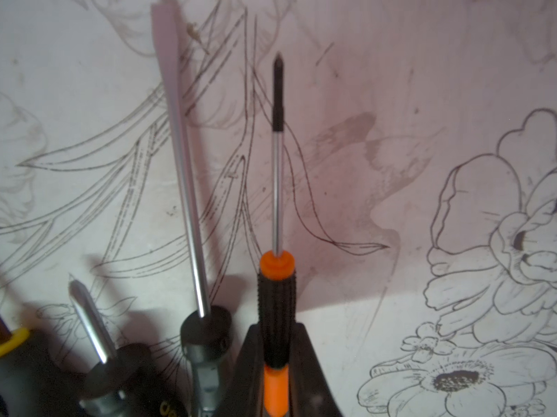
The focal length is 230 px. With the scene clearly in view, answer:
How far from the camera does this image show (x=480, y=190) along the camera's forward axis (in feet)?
0.29

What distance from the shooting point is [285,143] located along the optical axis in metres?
0.08

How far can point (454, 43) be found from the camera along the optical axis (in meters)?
0.07

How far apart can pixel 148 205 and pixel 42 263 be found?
0.05m

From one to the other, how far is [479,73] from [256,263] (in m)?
0.10

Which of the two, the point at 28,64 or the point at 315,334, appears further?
the point at 315,334

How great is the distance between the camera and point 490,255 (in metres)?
0.10

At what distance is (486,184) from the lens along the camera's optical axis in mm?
89

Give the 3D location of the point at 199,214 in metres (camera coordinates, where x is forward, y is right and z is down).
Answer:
(0.091, -0.031, 0.002)

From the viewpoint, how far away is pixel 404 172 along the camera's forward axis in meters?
0.09

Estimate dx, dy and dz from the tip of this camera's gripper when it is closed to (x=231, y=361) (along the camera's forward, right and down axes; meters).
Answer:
(0.004, -0.019, 0.011)

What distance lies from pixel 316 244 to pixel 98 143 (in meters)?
0.09

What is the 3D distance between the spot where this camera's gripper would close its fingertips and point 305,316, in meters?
0.02

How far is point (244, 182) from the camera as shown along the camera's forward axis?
0.09 m

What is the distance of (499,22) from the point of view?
0.07m

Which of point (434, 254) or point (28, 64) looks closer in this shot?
point (28, 64)

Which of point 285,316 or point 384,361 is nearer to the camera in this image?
point 285,316

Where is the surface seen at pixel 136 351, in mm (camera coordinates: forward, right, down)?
(105, -63, 60)

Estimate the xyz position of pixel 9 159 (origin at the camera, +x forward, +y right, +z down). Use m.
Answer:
(0.082, -0.096, -0.016)

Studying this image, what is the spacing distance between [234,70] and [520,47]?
0.299ft

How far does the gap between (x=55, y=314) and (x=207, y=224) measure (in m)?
0.08

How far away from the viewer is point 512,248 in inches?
3.88

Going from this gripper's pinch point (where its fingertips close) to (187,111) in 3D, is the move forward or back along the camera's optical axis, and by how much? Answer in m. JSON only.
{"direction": "back", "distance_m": 0.018}

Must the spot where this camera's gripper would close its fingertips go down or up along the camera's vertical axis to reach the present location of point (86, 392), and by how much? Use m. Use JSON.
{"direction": "down", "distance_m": 0.018}

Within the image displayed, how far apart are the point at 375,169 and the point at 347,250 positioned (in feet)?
0.11
